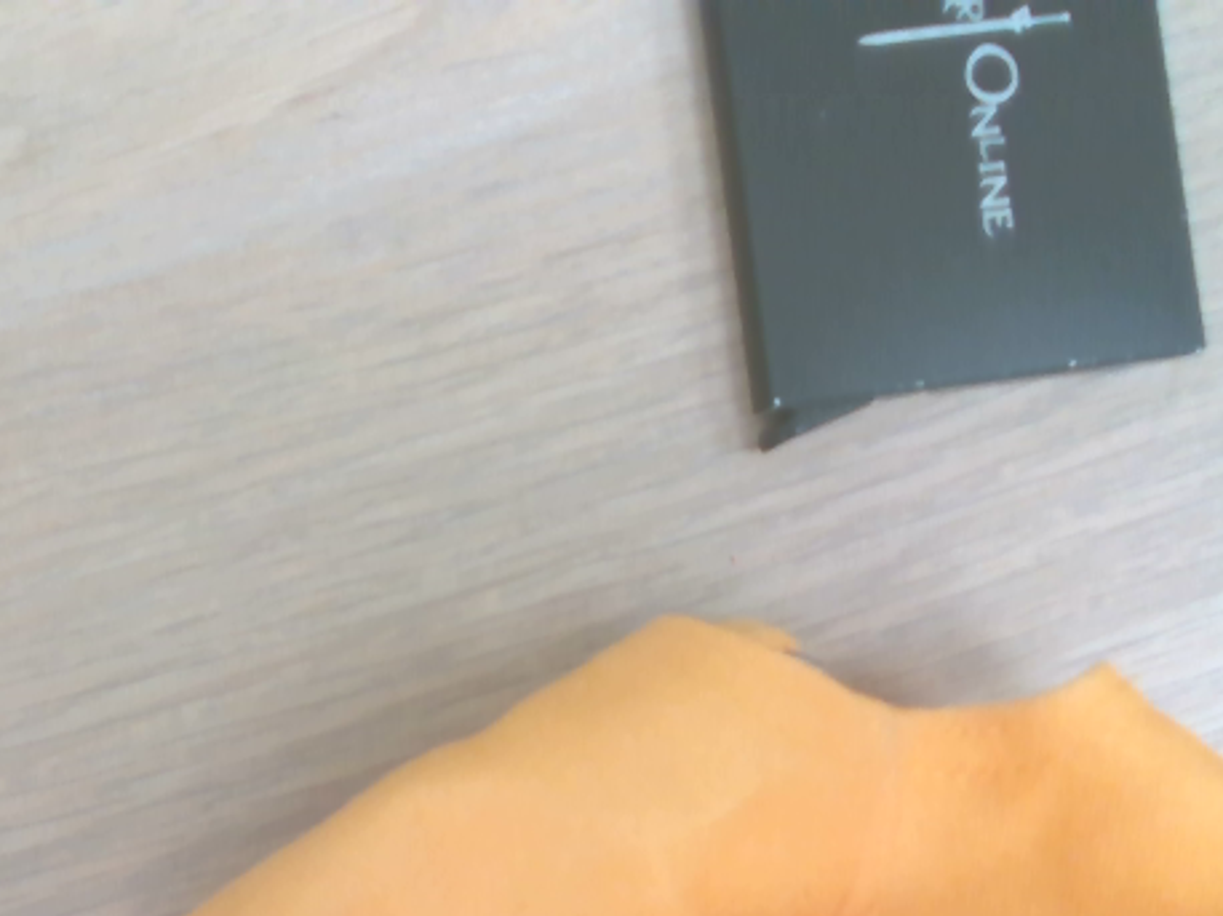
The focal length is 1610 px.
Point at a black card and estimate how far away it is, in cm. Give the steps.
Pixel: (954, 180)
Endpoints: (736, 223), (1177, 161)
Span in pixels = √((1177 − 736)² + (223 − 161)²) = 445 px
Actual span ≈ 5.8 cm
Distance from the camera = focal length × actual span / span in pixels = 1610 × 5.8 / 445 = 21.0 cm
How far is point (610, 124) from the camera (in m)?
0.214
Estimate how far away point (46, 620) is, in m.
0.213
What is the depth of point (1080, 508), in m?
0.218
